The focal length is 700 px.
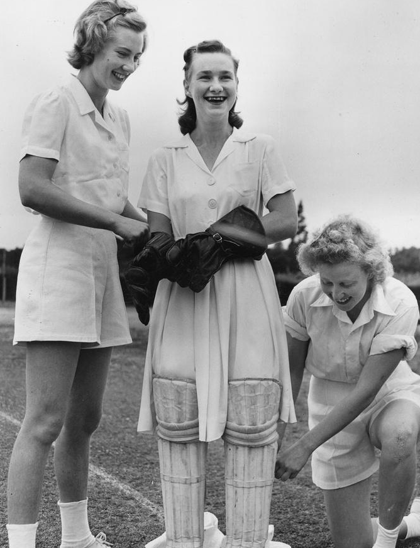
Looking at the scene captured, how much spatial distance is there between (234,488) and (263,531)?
18cm

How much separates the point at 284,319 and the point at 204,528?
0.86 metres

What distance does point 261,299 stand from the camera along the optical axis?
7.68 ft

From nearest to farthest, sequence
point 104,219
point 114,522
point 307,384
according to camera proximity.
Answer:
point 104,219 → point 114,522 → point 307,384

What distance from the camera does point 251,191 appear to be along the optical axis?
2.38 meters

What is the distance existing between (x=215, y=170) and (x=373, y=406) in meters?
1.07

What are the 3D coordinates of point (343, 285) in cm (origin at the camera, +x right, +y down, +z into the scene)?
(46, 4, 238)

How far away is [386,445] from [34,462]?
46.6 inches

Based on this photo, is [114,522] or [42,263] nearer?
[42,263]

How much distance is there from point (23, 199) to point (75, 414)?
0.80m

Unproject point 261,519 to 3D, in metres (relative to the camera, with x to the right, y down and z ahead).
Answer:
(0.17, 0.81, 2.30)

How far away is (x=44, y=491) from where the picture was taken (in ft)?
11.4

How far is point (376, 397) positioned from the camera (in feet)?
8.65

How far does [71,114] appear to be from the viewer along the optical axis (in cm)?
231

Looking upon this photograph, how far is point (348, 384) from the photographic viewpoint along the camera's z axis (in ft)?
8.72

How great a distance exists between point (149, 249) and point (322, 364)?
0.87 m

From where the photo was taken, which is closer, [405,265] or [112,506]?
[112,506]

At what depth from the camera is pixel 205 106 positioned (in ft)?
7.71

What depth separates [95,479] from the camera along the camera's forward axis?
12.3 feet

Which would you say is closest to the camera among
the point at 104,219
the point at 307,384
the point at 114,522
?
the point at 104,219

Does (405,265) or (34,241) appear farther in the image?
(405,265)

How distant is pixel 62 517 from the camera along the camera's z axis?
2.56 m

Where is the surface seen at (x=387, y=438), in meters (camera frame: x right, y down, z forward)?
(0.62, 0.58, 2.43)
